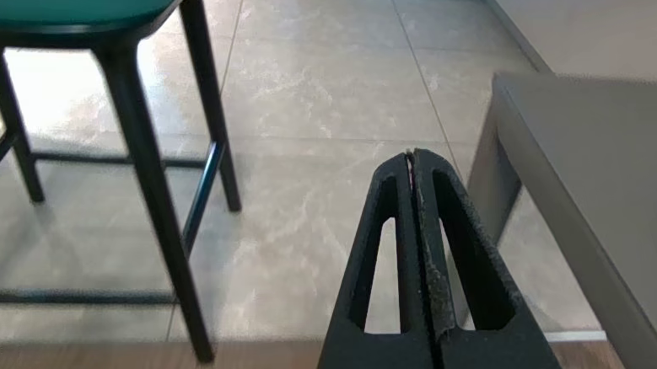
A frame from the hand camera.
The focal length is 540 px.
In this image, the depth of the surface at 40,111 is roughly 147 cm.
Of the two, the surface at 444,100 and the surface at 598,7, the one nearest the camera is the surface at 598,7.
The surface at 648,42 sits 116 cm from the camera.
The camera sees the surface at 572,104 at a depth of 45 cm.
